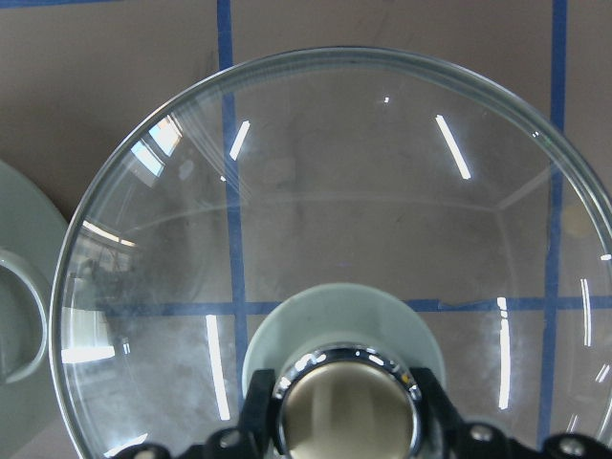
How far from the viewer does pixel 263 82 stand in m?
0.20

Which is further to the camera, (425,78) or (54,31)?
(54,31)

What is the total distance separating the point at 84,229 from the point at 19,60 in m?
0.21

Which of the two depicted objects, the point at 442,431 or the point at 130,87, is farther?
the point at 130,87

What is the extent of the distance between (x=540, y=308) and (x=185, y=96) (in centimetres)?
29.3

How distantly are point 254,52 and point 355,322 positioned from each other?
23.5 centimetres

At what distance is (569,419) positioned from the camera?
1.127 feet

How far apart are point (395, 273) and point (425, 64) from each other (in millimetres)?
182

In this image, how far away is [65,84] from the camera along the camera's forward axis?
33.0 centimetres

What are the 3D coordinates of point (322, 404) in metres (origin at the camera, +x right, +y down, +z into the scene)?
(0.003, 0.053, 0.132)

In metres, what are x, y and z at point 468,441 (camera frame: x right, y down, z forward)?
(0.037, 0.051, 0.104)

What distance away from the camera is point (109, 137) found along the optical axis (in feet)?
1.09

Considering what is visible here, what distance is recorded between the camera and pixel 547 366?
1.113 ft

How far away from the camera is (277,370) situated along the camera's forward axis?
0.508 ft

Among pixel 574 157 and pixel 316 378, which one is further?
pixel 574 157

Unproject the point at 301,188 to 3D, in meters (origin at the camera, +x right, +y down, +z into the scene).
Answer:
(-0.007, -0.027, 0.314)

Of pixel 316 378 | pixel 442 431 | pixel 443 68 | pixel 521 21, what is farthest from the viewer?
pixel 521 21

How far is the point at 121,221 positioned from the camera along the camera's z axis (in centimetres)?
22.4

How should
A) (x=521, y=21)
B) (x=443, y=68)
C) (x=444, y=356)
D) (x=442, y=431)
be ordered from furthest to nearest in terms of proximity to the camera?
(x=444, y=356), (x=521, y=21), (x=443, y=68), (x=442, y=431)

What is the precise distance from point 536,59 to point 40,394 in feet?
1.31

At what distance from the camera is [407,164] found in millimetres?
301

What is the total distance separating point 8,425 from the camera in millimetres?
258

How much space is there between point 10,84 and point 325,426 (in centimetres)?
35.0
